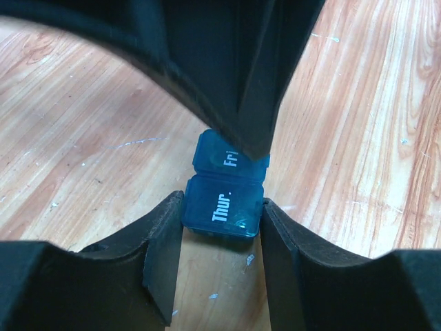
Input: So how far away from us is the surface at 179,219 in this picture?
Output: Approx. 12.7 cm
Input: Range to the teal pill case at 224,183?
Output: Approx. 13.8 cm
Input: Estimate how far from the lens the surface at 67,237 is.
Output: Approx. 15.1 cm
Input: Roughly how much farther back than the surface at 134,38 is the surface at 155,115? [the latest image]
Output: Approx. 12.8 cm
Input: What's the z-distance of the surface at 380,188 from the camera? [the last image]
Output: Approx. 16.1 cm
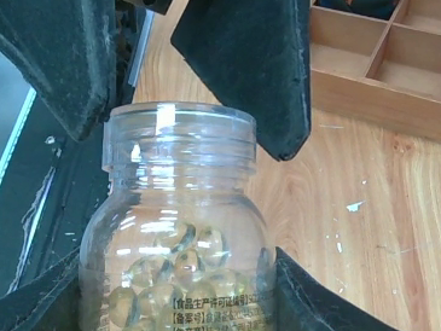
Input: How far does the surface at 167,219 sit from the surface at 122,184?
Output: Approx. 1.5 cm
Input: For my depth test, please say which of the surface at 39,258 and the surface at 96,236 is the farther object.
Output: The surface at 39,258
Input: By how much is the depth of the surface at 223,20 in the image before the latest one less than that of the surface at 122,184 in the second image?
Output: 2.9 cm
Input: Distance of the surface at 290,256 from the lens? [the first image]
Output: Approx. 7.9 cm
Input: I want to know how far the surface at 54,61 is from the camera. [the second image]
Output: Approx. 9.8 cm
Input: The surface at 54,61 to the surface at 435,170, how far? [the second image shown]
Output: Approx. 39.7 cm
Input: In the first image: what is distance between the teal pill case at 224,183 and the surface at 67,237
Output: Approx. 9.5 cm
